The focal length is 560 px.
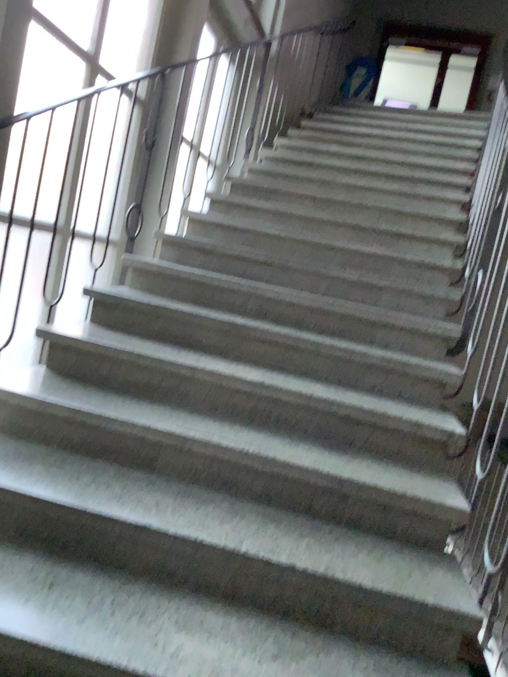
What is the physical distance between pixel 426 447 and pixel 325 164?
2916mm

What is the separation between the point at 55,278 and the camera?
7.73 ft

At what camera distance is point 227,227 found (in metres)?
3.40

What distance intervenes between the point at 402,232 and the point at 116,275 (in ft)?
5.64

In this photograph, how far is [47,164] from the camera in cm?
238

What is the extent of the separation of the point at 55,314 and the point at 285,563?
5.06 feet

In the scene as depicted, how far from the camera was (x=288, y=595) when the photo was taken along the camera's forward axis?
1433 mm

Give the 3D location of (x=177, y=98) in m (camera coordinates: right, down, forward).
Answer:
(-0.42, -1.28, 3.08)

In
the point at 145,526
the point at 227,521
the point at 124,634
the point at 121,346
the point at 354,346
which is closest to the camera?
the point at 124,634

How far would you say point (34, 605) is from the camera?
131 cm

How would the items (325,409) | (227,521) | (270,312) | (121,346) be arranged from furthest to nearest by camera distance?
(270,312)
(121,346)
(325,409)
(227,521)

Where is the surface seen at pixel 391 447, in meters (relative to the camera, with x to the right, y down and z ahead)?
(0.48, 0.40, 1.96)

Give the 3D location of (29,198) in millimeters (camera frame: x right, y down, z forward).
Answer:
(-861, -511, 2160)

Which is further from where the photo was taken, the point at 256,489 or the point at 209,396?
the point at 209,396

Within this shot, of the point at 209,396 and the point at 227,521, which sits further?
the point at 209,396

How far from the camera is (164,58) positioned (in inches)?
137

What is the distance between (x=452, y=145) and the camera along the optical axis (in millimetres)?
4531

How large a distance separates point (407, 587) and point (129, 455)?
0.91 m

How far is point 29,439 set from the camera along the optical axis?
6.12 ft

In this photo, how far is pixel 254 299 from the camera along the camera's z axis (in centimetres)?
268

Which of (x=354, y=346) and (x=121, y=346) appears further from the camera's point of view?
(x=354, y=346)

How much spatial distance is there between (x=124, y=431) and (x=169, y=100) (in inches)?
79.8

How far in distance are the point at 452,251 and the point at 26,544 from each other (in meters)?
2.64
